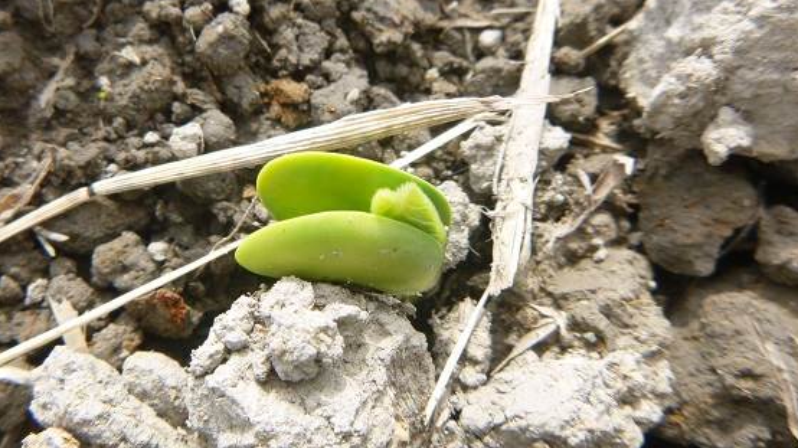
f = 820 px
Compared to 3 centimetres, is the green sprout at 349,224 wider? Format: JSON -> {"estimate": false}
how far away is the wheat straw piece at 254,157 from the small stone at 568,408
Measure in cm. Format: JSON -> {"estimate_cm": 4.8}
